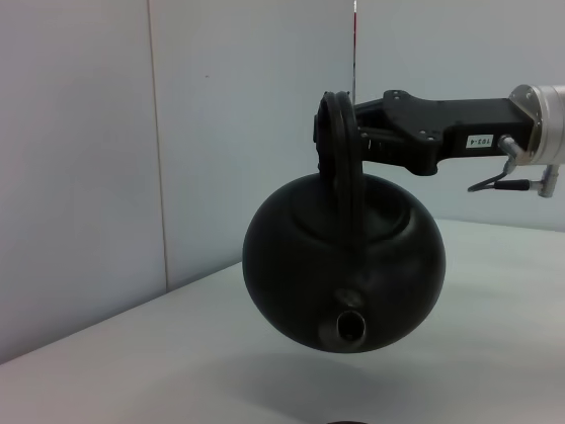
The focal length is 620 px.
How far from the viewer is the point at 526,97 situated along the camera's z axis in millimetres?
430

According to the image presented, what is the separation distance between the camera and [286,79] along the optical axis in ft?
2.544

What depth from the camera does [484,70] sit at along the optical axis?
32.58 inches

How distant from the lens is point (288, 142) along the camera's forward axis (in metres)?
0.796

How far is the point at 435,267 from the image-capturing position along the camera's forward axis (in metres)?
0.353

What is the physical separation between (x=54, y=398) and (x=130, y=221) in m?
0.203

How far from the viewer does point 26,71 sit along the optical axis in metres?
0.483

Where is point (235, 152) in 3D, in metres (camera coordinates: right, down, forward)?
(-0.054, -0.069, 0.709)

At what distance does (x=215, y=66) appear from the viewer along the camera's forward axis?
66.4cm

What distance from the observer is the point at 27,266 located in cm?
50.3

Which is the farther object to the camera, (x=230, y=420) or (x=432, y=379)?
(x=432, y=379)

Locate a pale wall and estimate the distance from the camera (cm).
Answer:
(226, 102), 68.5 cm

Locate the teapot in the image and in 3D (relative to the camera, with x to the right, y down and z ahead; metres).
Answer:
(343, 264), at (0.033, 0.029, 0.333)

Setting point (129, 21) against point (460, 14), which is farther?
point (460, 14)

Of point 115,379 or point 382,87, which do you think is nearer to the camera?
point 115,379

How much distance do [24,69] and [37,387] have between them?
239 mm

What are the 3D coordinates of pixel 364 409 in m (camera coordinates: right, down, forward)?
(0.052, 0.127, 0.394)

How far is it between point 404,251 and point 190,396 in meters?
0.184

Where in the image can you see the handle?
[333,142]

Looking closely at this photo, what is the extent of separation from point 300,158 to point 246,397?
17.99 inches
